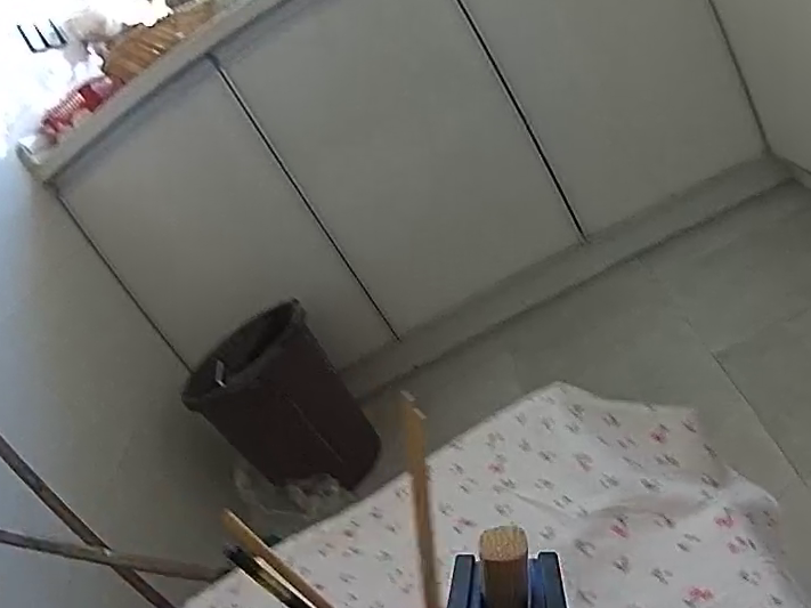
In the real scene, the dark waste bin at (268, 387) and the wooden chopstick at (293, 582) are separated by 725 mm, point to point.
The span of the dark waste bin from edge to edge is 215 mm.
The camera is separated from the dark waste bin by 1045 mm.
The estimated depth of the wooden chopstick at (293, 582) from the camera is 375 mm.
